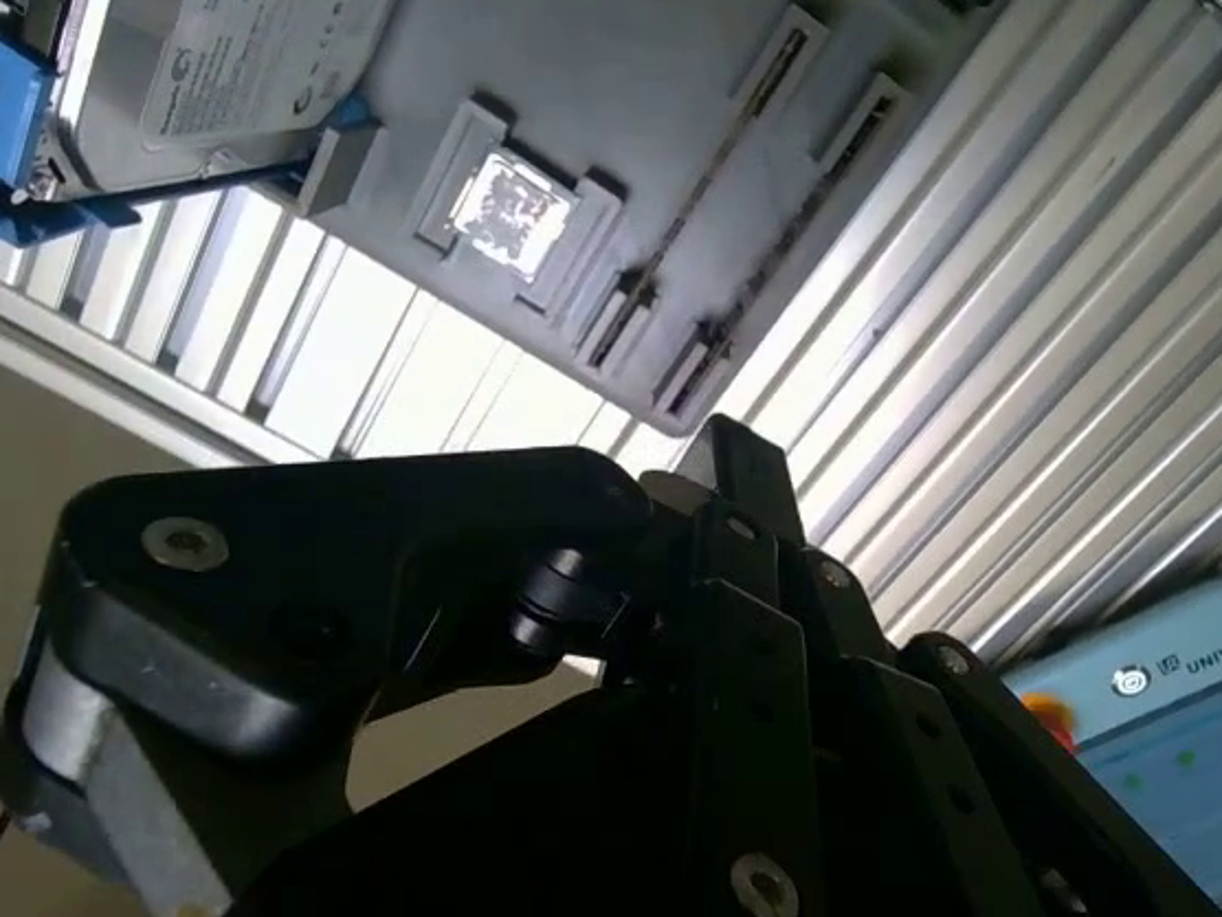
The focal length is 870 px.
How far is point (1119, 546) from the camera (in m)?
0.40
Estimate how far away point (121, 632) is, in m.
0.07
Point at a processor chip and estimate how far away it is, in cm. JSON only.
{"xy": [510, 214], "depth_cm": 31.5}
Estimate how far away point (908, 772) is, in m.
0.08
